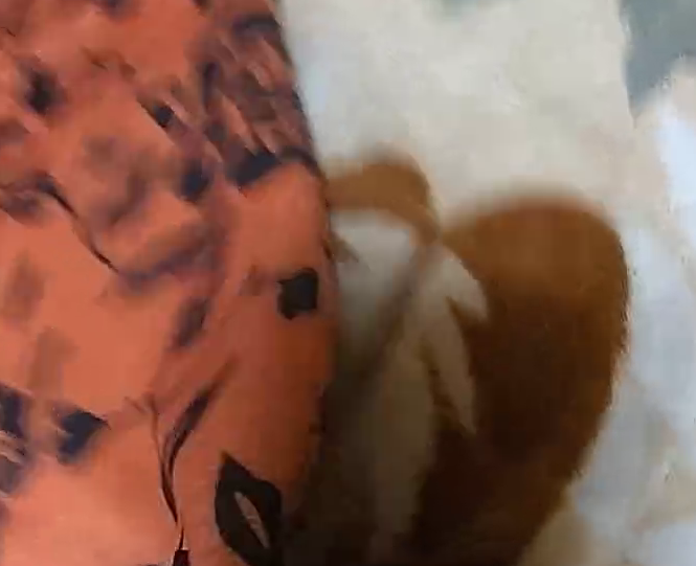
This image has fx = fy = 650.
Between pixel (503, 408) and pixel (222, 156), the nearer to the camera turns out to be pixel (503, 408).
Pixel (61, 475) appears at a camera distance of eighteen centimetres.
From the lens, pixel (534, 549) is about fourteen centimetres away.
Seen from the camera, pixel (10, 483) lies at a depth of nineteen centimetres.
